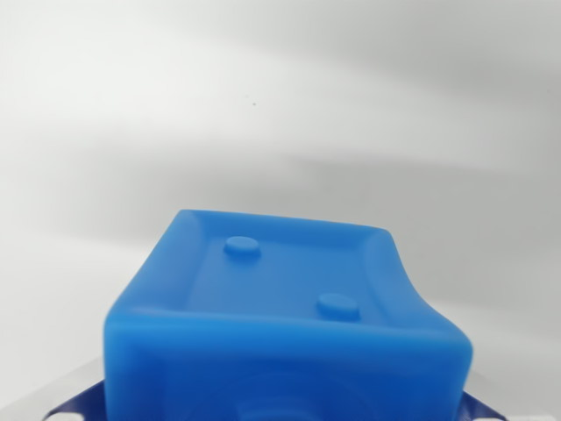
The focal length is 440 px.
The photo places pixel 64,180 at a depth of 17.2 cm.
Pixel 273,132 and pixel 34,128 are 8.9 cm apart.
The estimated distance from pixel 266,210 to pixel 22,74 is 10.1 cm.
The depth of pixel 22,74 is 16.0 cm.
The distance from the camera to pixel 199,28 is 15.6 cm.
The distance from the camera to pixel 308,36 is 15.6 cm.
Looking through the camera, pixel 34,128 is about 16.6 cm away.
